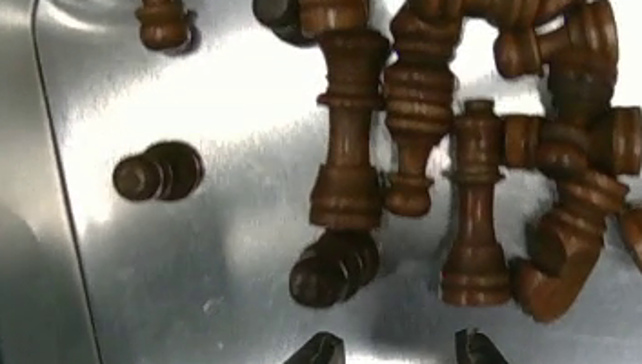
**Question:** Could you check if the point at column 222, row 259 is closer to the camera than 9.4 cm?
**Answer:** No.

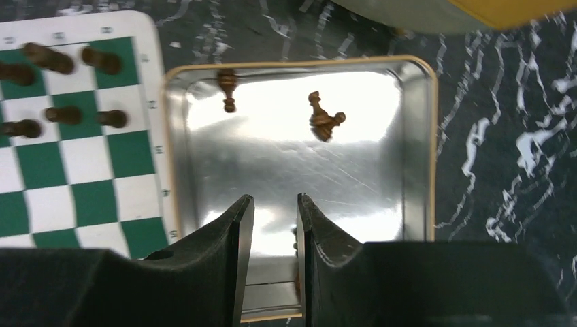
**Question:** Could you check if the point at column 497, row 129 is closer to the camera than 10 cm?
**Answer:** No.

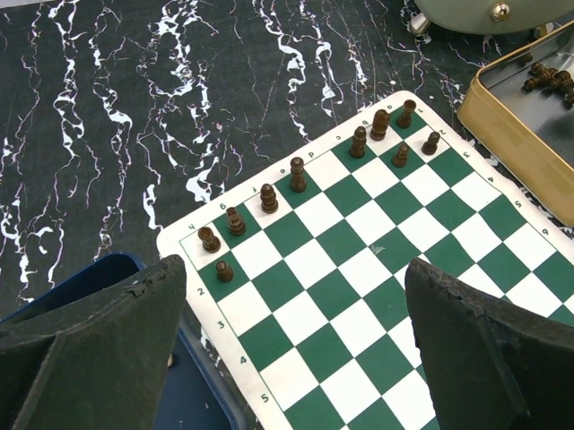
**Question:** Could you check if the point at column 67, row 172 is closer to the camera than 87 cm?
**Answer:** Yes.

